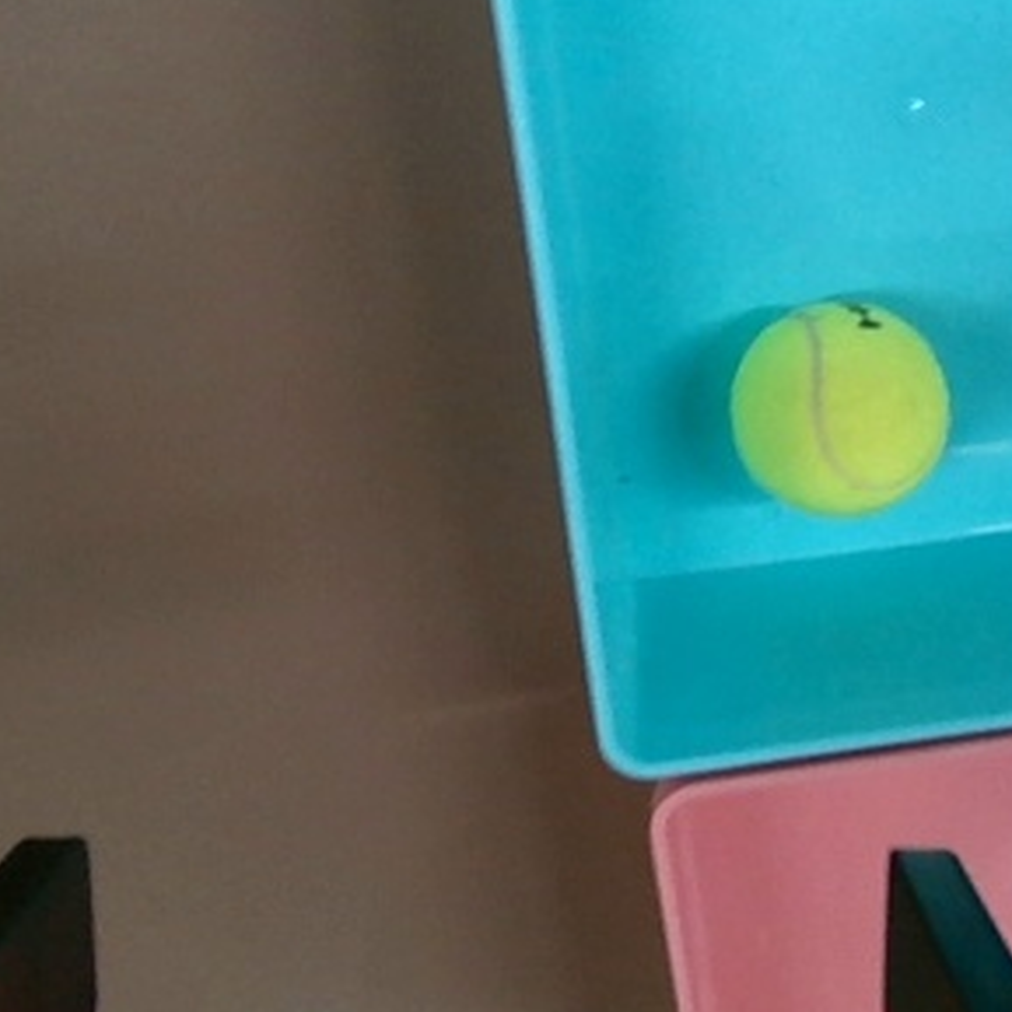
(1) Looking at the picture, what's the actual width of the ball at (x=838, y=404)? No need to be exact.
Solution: Maybe 0.06 meters.
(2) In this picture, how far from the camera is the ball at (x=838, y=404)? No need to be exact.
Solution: That's 0.39 meters.
